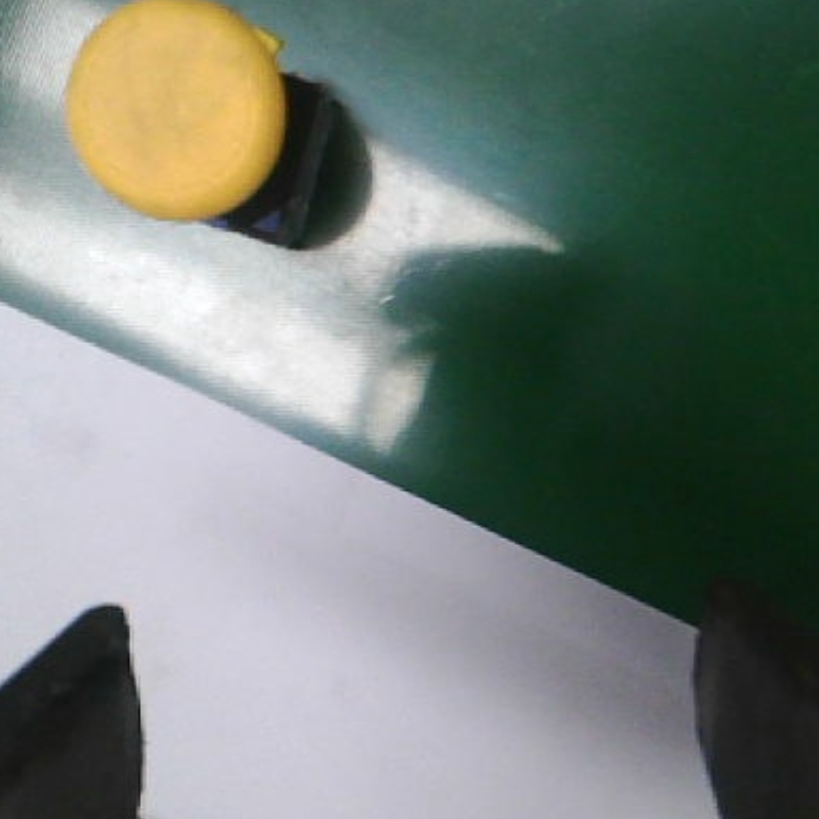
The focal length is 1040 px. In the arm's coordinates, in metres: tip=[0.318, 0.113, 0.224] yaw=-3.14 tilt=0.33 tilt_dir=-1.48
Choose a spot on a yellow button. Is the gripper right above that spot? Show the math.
Yellow button: at (173, 84)
Going straight down, the gripper lands at: (443, 502)
Offset right in the picture ≈ -0.041 m
Offset up in the picture ≈ 0.080 m
Picture right, in the arm's axes = (cos(yaw), sin(yaw)) = (cos(-3.14), sin(-3.14)) = (-1.000, -0.002)
Picture up, in the arm's axes = (-sin(yaw), cos(yaw)) = (0.002, -1.000)
Move = offset right · picture right + offset up · picture up = -0.041 · (-1.000, -0.002) + 0.080 · (0.002, -1.000) = (0.041, -0.080) m
Target = tip + move = (0.318, 0.113) + (0.041, -0.080) = (0.359, 0.033) m
Length of the move = √(0.041² + (-0.080)²) = 0.090 m
Lined up (within 0.02 m)? 0.090 ≥ 0.02, so no
